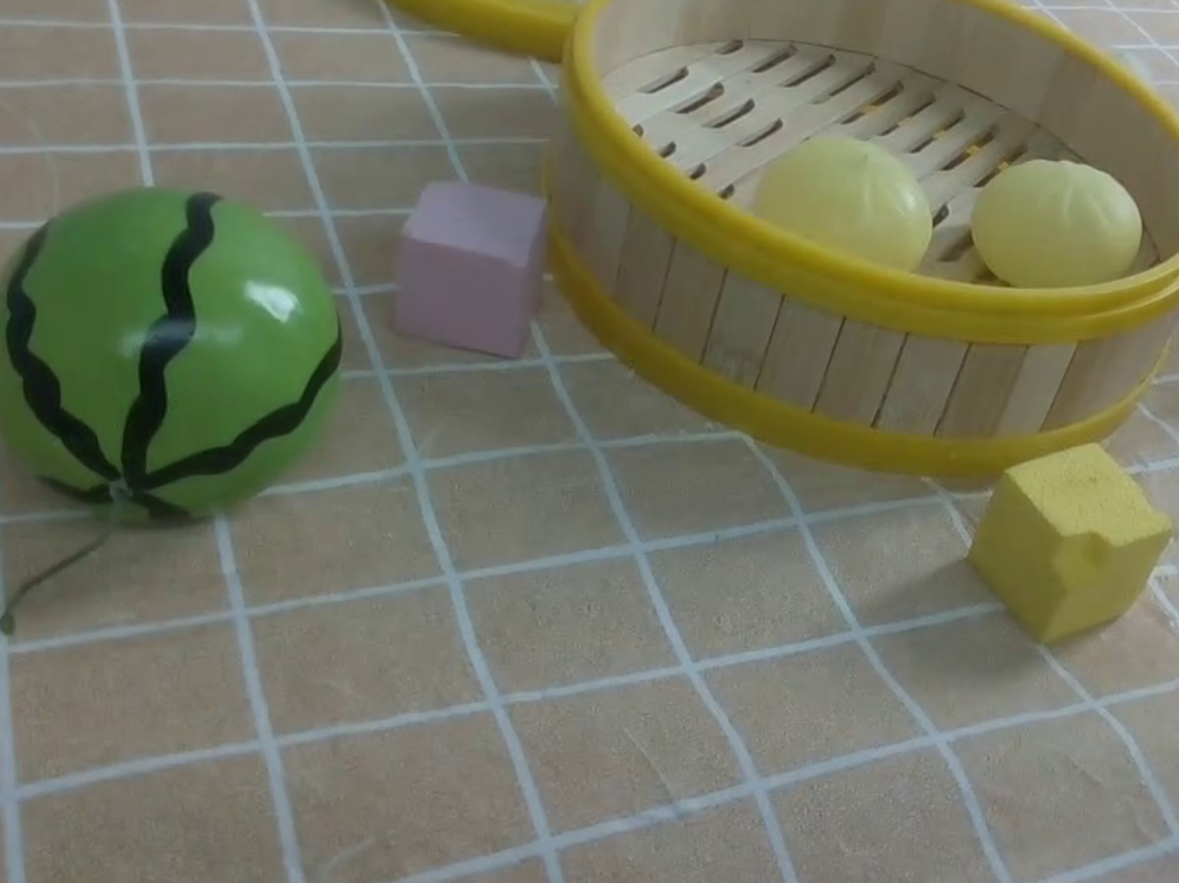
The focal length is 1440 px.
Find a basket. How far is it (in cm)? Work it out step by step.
Location: (932, 374)
Edges: (569, 117), (1177, 314)
Apparent size = sqrt((1177 - 569)**2 + (314 - 117)**2) = 639 px
Physical size ~ 19.2 cm
Depth = focal length * physical size / apparent size = 1440 * 19.2 / 639 = 43.3 cm
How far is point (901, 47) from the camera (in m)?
0.573
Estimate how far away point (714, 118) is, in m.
0.514
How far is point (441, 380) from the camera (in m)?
0.412
